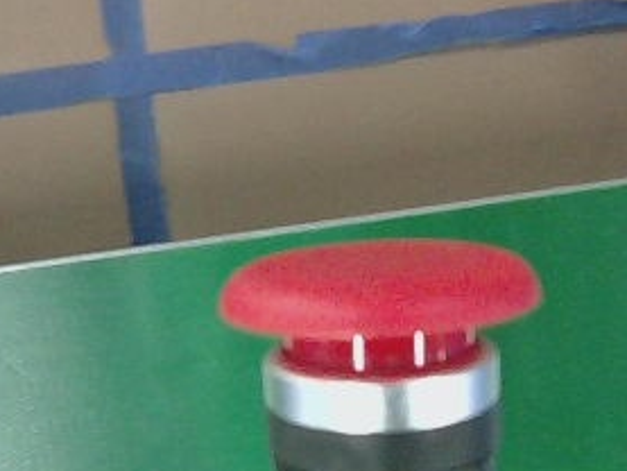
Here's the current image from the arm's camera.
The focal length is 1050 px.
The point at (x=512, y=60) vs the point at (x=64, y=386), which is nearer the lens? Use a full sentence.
The nearer to the camera, of the point at (x=512, y=60) and the point at (x=64, y=386), is the point at (x=64, y=386).
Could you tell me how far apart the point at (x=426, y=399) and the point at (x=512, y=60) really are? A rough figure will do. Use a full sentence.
The distance of the point at (x=426, y=399) from the point at (x=512, y=60) is about 16 centimeters.
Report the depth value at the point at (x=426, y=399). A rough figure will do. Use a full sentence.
The point at (x=426, y=399) appears at a camera distance of 13 centimeters.
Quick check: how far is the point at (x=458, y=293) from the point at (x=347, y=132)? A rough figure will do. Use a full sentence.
The segment joining the point at (x=458, y=293) and the point at (x=347, y=132) has a length of 14 centimeters.
